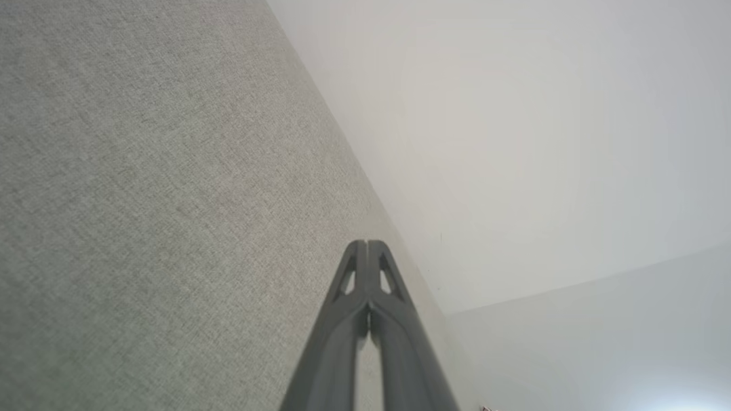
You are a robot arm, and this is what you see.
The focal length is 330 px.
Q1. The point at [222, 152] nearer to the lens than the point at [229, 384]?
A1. No.

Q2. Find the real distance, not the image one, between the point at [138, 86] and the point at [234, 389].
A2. 17.2cm.

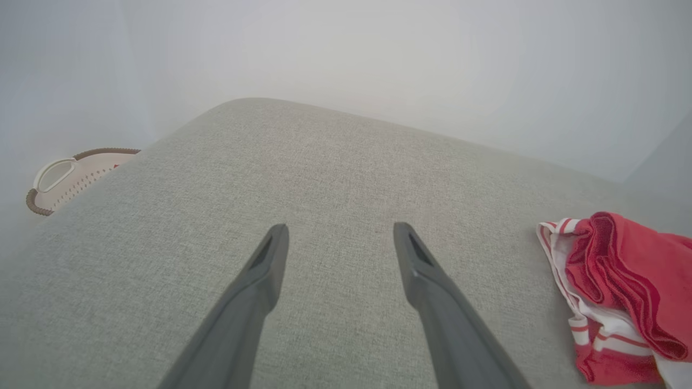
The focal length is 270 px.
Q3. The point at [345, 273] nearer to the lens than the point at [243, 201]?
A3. Yes.

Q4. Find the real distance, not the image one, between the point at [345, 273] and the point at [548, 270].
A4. 19.8cm.

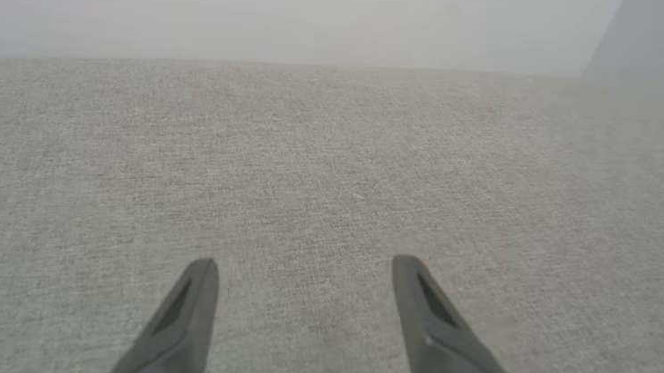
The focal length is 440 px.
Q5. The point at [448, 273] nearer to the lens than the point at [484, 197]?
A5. Yes.

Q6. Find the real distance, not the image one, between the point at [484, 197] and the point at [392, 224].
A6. 5.3cm.

